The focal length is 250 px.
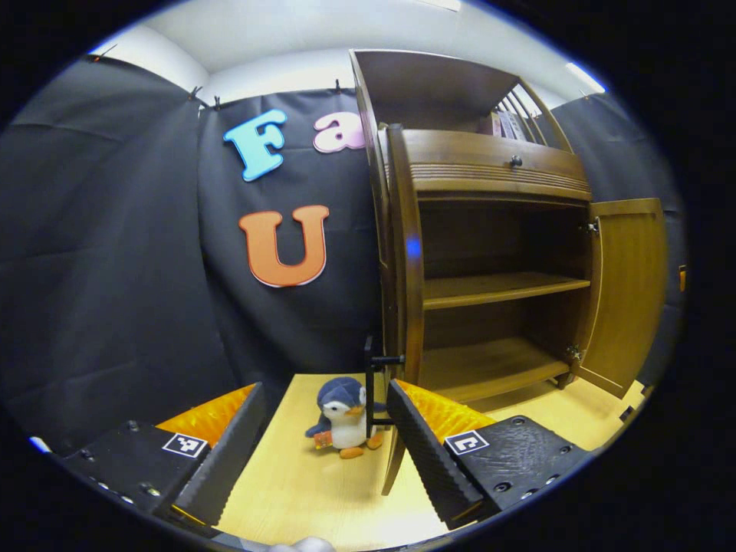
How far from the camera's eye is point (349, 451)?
0.401m

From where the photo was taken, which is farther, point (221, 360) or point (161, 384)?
point (221, 360)

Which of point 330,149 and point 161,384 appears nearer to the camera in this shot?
point 161,384

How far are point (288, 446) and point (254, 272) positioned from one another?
2.022 ft

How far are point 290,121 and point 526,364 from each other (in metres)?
1.239

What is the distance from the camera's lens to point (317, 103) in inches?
29.16

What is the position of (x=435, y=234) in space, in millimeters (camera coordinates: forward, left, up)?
(720, -207, 140)

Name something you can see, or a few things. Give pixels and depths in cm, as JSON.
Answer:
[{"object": "toy penguin", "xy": [340, 418], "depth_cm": 39.7}]

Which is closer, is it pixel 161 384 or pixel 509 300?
pixel 161 384

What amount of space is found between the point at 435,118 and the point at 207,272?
3.394 feet

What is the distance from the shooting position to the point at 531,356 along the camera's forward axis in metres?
0.618

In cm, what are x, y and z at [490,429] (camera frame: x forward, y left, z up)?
(7.4, -5.5, -7.1)

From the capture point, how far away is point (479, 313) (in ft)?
2.504

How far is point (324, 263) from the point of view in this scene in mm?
805

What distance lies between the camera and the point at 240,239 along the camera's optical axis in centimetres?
73.7

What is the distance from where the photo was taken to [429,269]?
2.405ft

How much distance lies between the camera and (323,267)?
31.69 inches

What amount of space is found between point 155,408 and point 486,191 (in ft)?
3.164
